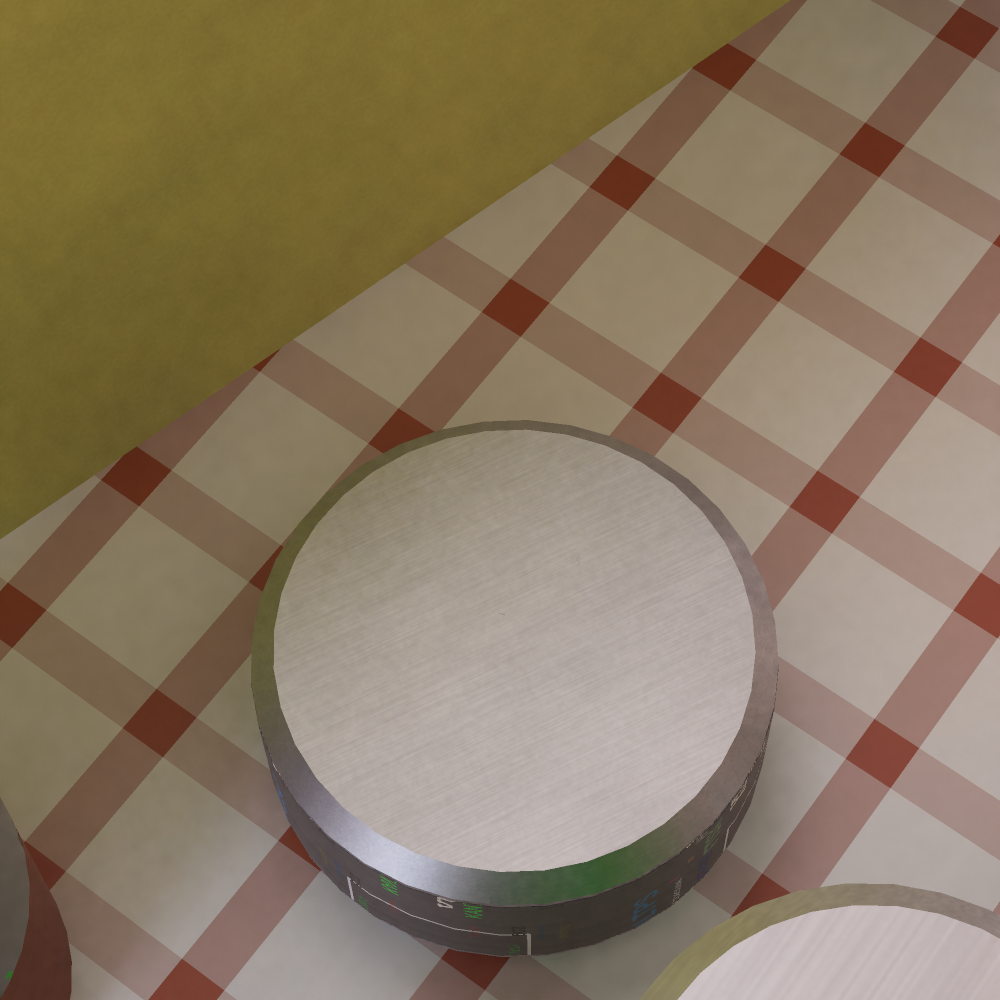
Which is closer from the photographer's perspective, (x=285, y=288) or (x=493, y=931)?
(x=493, y=931)

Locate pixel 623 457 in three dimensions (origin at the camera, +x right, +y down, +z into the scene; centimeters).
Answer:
(2.0, -0.7, 42.7)

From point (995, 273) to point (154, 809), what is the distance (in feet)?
0.60

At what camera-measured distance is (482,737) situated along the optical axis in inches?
15.94

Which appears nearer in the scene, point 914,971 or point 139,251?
point 914,971

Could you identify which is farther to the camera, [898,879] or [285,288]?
[285,288]

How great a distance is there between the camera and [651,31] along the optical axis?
1.586 feet

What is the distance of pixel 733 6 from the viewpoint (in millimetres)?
498

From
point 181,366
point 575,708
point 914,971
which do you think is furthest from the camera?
point 181,366

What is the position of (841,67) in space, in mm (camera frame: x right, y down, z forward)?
(67, -85, 505)

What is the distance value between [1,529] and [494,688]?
0.10 meters

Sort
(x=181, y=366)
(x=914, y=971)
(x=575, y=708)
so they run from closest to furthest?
1. (x=914, y=971)
2. (x=575, y=708)
3. (x=181, y=366)

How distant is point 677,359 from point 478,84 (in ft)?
0.21

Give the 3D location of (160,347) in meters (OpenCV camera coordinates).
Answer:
(-0.059, -0.027, 0.449)

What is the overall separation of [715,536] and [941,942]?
130mm

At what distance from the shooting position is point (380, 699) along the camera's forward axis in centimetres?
40.8

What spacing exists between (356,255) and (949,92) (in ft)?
0.40

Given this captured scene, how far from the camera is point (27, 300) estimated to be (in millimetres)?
411

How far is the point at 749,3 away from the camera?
502 mm

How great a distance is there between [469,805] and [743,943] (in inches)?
4.16

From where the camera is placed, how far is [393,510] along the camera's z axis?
0.42 metres

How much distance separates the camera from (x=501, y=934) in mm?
410

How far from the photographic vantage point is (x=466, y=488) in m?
0.42
